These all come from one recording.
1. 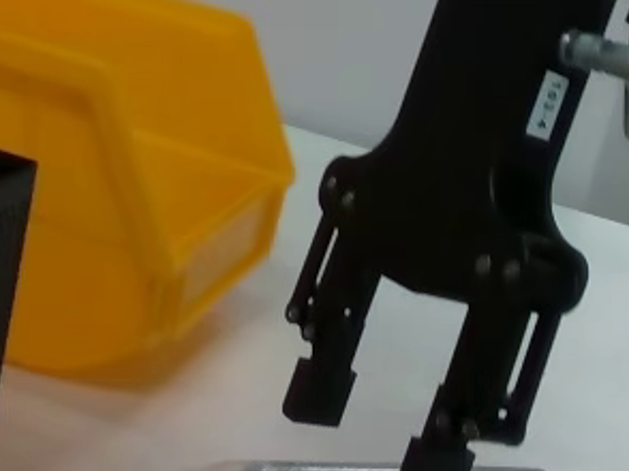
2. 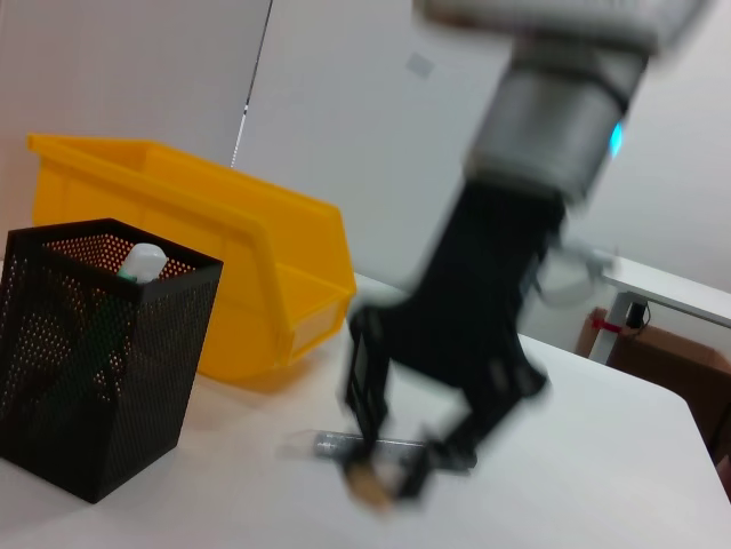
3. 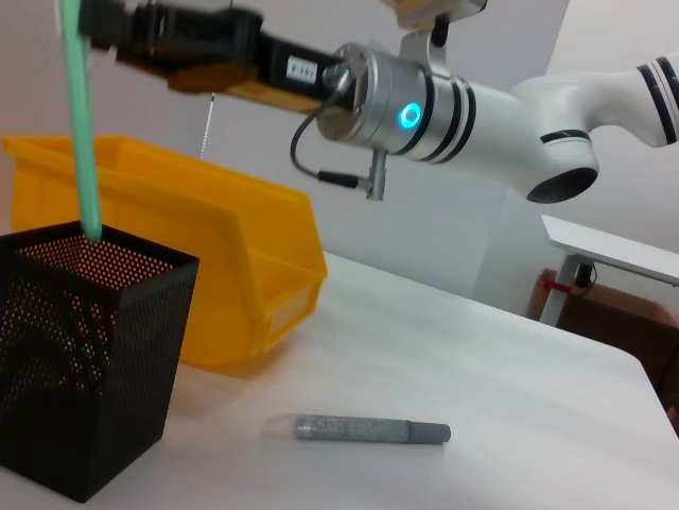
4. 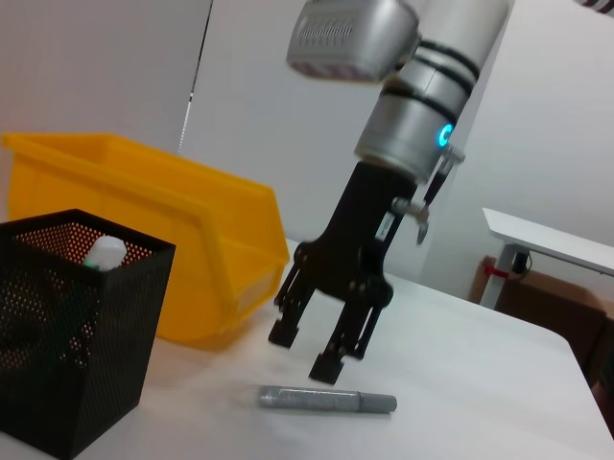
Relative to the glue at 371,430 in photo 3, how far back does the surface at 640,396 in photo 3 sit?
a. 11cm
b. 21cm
b. 21cm
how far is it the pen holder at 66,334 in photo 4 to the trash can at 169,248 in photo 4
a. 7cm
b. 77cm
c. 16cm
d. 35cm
a. 7cm
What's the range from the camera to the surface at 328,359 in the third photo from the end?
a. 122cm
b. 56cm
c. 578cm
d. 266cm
b. 56cm
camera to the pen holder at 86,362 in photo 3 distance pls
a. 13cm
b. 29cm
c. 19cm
b. 29cm
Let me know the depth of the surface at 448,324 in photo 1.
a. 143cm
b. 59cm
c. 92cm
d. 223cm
b. 59cm
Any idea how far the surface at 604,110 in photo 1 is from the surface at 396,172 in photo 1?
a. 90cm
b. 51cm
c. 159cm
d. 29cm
b. 51cm
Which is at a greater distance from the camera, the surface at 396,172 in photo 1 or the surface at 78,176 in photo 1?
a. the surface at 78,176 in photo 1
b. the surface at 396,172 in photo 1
a. the surface at 78,176 in photo 1
